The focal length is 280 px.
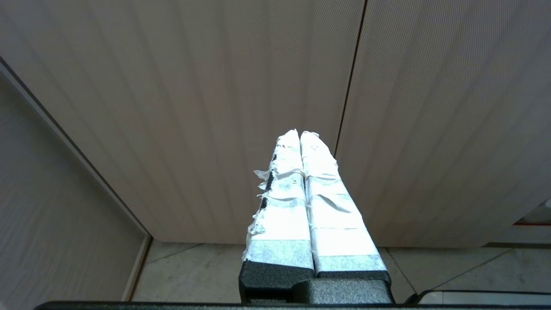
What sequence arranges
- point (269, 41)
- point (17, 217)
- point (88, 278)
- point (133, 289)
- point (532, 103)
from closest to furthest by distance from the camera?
1. point (269, 41)
2. point (532, 103)
3. point (17, 217)
4. point (88, 278)
5. point (133, 289)

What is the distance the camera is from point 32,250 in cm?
43.4

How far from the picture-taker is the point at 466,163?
45.2cm

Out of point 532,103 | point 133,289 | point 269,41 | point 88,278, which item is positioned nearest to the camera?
point 269,41

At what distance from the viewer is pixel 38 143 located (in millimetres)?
438

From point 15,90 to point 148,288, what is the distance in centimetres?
52.8

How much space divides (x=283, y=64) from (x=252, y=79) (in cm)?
4.3

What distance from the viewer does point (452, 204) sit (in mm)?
552

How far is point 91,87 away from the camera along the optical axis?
14.22 inches

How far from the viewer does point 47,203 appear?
458mm

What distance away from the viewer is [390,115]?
14.88 inches

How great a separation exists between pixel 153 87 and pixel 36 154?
25.0cm

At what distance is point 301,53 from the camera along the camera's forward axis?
312 millimetres

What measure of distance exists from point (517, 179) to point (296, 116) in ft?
1.353

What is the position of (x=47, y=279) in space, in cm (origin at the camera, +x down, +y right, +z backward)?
(19.9, -37.8, -46.1)

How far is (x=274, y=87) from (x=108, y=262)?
21.74 inches

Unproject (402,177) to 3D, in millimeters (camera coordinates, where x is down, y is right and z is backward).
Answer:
(33, 218, -485)

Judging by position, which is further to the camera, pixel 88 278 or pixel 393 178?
pixel 88 278

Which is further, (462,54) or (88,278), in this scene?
(88,278)

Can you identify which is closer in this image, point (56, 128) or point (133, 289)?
point (56, 128)

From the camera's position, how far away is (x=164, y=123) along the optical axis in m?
0.405

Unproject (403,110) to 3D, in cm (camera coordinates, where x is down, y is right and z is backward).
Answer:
(-6.3, 16.9, -37.2)

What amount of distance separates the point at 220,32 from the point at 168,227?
52.1cm
